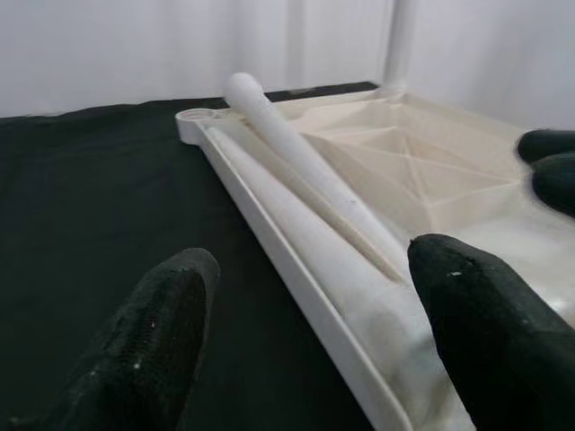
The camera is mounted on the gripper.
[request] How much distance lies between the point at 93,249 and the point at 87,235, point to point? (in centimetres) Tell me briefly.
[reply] The 3D distance between the point at 93,249 and the point at 87,235 comes to 2.2 cm.
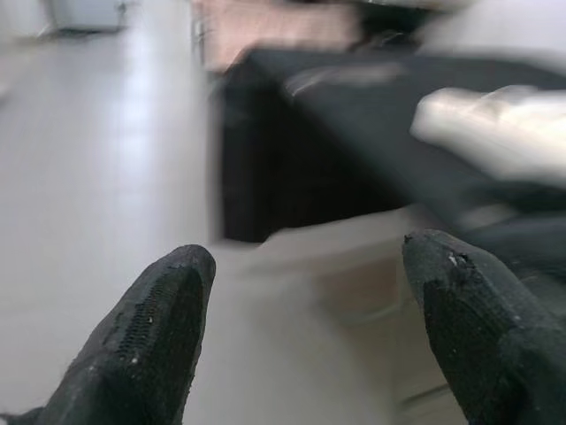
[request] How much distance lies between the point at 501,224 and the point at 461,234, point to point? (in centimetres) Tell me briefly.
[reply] The 3D distance between the point at 501,224 and the point at 461,234 comes to 2.9 cm.
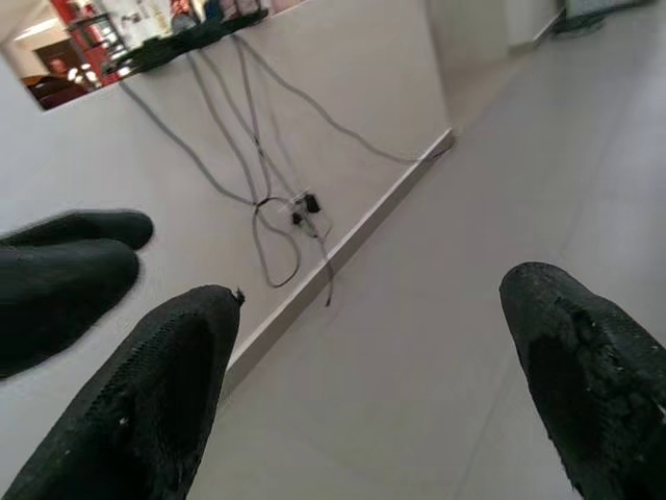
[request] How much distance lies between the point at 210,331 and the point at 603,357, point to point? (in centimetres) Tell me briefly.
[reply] The 3D distance between the point at 210,331 and the point at 603,357 comes to 6.8 cm.
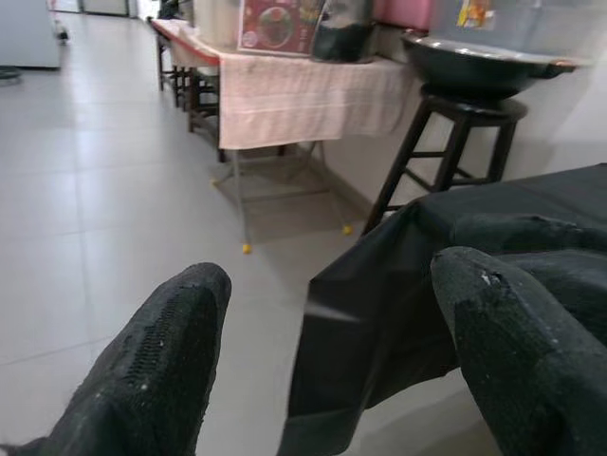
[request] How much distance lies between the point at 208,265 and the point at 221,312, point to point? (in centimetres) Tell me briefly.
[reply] The 3D distance between the point at 208,265 and the point at 221,312 comes to 1.3 cm.
